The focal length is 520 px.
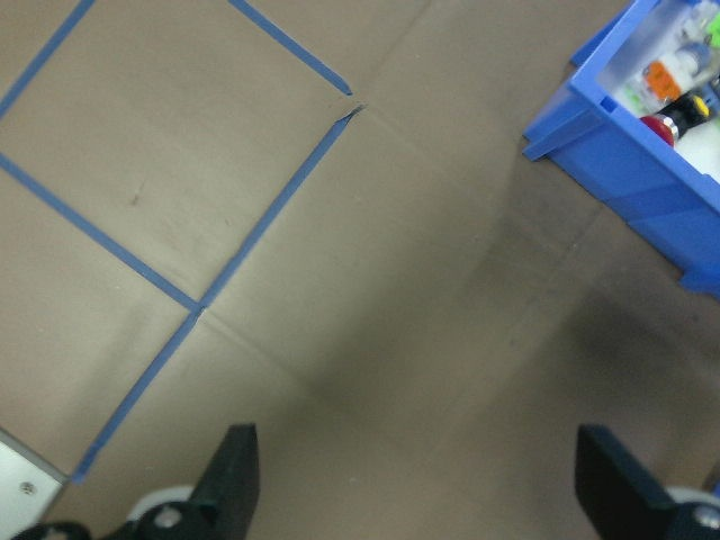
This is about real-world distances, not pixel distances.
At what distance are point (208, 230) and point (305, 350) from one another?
13.3cm

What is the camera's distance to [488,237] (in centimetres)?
44.9

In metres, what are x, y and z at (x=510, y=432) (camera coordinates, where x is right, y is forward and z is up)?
(0.127, 0.455, -0.142)

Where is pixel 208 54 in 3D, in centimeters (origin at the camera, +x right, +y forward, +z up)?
(-13.3, 44.4, 18.4)

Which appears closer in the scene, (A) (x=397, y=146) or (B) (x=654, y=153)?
(B) (x=654, y=153)

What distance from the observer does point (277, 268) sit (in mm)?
447

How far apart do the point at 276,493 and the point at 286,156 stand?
29.0cm

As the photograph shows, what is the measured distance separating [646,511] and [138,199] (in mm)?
436

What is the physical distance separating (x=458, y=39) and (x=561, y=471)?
385mm

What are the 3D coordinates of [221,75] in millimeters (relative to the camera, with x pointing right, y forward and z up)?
(-123, 444, 166)

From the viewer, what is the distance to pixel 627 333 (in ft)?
1.480

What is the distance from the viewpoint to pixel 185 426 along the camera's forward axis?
17.66 inches

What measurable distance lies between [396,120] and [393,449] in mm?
284

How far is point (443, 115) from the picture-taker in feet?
1.468

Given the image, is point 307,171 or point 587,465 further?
point 307,171

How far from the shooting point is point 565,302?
1.478ft

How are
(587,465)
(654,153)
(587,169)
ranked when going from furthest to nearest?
(587,169) > (654,153) > (587,465)

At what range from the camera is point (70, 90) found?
442 millimetres

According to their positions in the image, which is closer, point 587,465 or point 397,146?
point 587,465

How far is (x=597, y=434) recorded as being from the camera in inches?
5.15

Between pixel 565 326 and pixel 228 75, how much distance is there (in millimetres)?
361

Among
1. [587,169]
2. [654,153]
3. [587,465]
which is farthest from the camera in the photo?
[587,169]

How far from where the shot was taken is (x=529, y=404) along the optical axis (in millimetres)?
454
